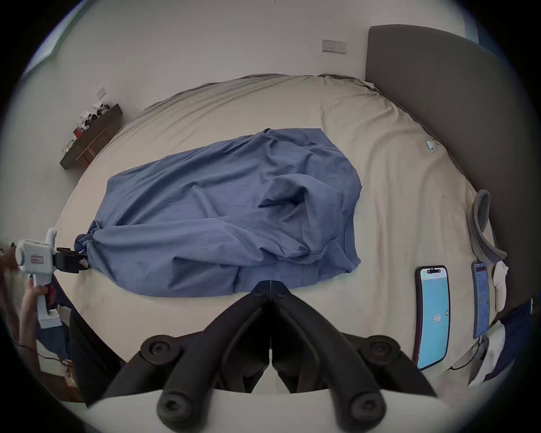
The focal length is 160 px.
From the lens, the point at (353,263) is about 184 mm away.
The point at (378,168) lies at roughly 274 mm from the camera.
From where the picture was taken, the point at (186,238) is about 210 mm away.
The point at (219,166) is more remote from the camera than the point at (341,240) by 104 mm.
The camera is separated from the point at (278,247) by 185 mm.
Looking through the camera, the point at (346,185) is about 231 mm away.
